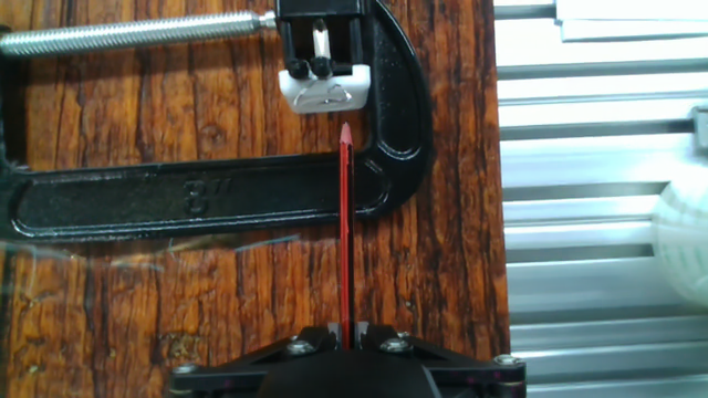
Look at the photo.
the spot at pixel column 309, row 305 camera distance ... 12.7in
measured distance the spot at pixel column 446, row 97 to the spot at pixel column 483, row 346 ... 6.4in
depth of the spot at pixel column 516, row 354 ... 12.8in
